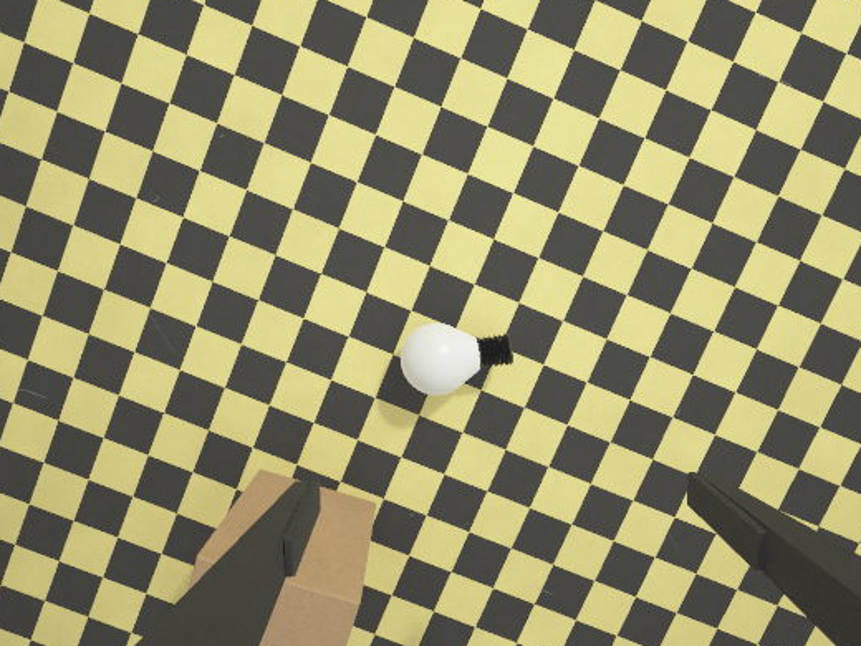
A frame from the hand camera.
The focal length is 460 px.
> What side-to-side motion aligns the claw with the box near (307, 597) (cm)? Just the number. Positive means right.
-7.0
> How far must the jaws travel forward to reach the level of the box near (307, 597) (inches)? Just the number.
2.2
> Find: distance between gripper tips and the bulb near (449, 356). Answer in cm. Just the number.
10.0
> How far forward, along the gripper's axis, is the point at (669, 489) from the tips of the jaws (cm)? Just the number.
13.5
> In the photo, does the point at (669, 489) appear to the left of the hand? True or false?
false
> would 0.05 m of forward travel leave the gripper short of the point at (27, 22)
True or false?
true
